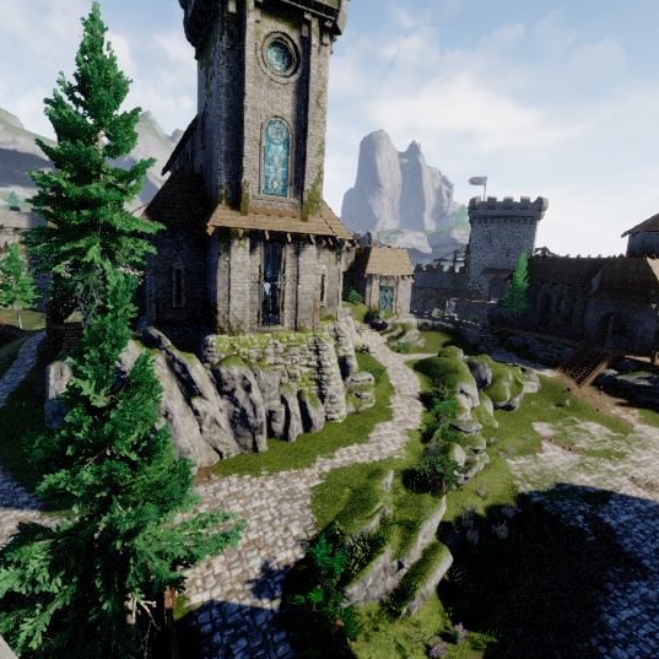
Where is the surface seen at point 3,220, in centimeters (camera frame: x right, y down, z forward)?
(-5264, -1766, 6271)

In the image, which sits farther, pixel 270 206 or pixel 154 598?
pixel 270 206

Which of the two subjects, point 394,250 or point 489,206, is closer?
point 394,250

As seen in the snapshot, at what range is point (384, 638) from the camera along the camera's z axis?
473 inches

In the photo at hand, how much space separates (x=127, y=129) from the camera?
53.8 feet

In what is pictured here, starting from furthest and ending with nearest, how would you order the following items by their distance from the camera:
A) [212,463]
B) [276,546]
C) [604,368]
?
[604,368] → [212,463] → [276,546]

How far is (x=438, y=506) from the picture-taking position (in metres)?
15.5

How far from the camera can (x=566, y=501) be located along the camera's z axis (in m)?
20.5

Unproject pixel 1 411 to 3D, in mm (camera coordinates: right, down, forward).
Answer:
(-23470, 5858, 28279)

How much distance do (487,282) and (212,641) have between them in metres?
65.9

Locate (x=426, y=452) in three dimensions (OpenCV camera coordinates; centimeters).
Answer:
(514, 648, 2103)

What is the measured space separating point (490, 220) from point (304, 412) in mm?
57207

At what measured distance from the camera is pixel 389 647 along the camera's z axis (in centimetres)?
1186

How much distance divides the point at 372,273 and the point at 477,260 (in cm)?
3058

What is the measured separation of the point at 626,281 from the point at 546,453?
23.3 metres

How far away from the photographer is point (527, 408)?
32867 mm

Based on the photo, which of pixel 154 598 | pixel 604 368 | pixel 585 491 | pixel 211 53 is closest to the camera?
pixel 154 598

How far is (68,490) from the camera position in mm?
7882

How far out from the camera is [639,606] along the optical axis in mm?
14784

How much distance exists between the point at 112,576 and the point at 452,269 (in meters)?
69.9

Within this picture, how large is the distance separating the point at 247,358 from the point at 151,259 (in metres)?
7.52

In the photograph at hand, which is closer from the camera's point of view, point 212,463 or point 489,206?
point 212,463

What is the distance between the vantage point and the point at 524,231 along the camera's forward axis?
6446 centimetres
